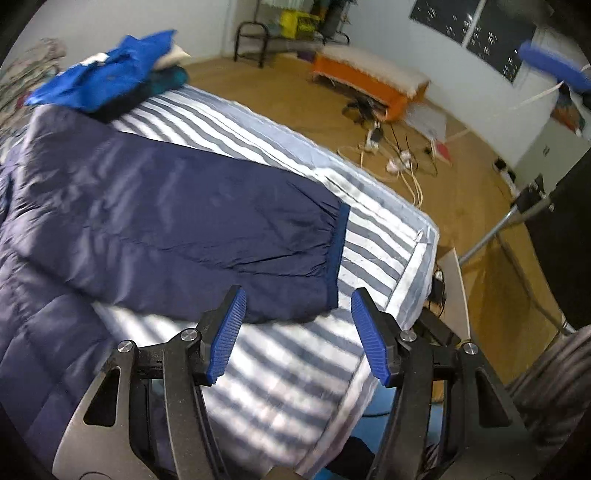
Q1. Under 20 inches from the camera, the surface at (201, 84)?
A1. No

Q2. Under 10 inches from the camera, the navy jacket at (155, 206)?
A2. Yes

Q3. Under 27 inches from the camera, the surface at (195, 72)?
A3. No

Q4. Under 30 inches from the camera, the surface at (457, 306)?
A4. Yes

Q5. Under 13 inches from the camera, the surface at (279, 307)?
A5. Yes

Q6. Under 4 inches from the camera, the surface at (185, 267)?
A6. No

